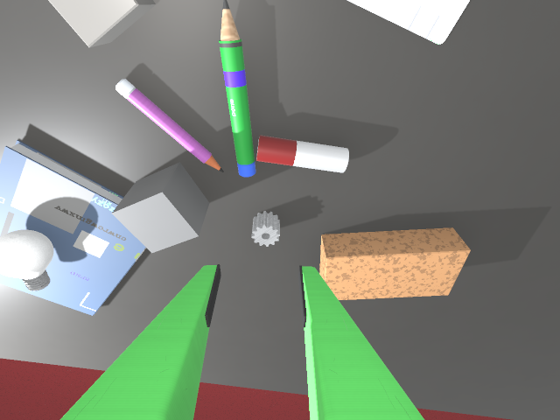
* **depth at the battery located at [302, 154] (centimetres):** 19.3
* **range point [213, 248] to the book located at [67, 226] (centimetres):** 12.2
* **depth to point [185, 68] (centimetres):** 17.5
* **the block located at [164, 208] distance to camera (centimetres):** 18.8
